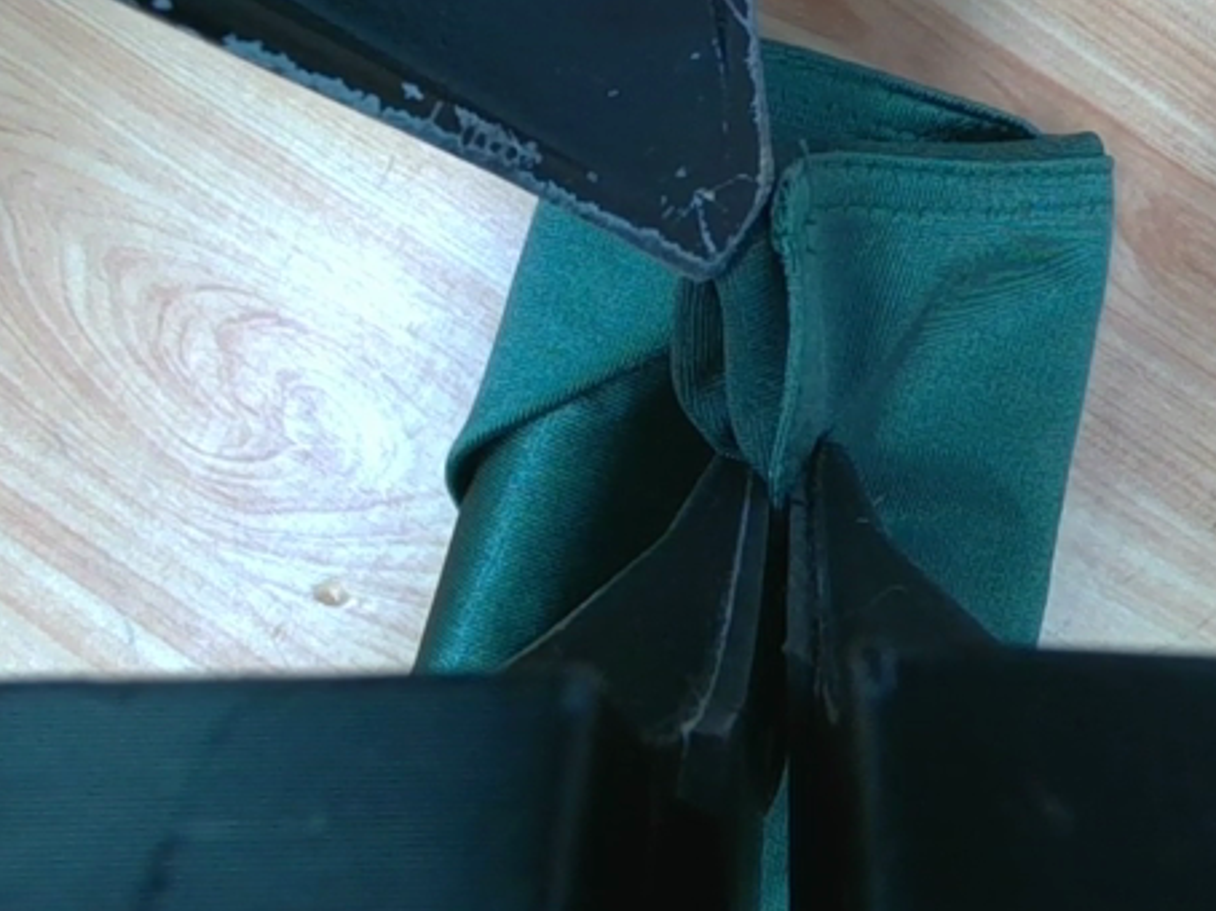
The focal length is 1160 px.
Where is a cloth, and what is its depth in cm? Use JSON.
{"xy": [887, 333], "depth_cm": 14.8}
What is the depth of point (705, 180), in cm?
10.7
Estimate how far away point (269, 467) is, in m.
0.179
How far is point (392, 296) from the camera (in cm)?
17.9
